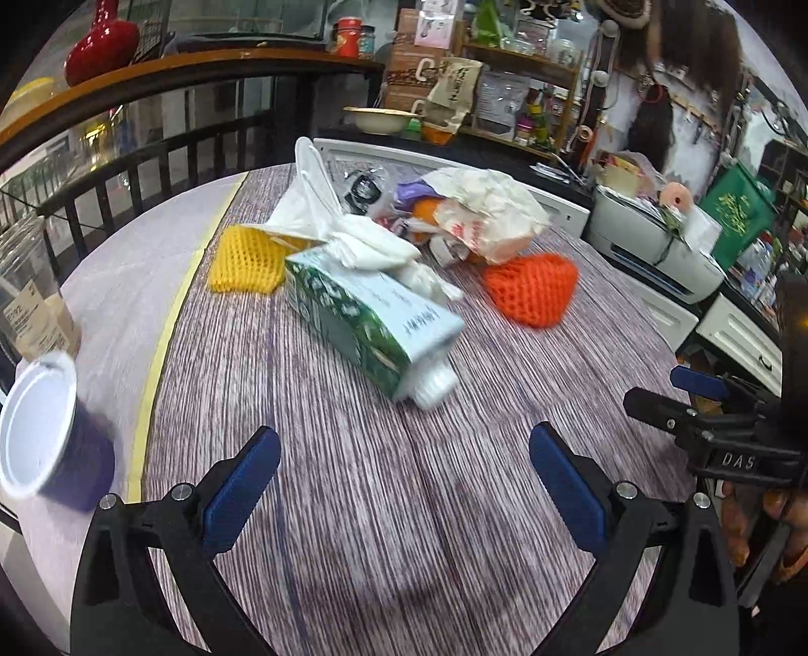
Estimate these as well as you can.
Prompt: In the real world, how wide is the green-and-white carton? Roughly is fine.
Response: 5 centimetres, roughly.

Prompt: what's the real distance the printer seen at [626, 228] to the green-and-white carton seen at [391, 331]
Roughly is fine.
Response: Just about 69 centimetres.

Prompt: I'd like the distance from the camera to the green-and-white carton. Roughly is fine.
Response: It's 15 centimetres away.

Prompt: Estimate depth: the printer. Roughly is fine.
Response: 54 centimetres from the camera.

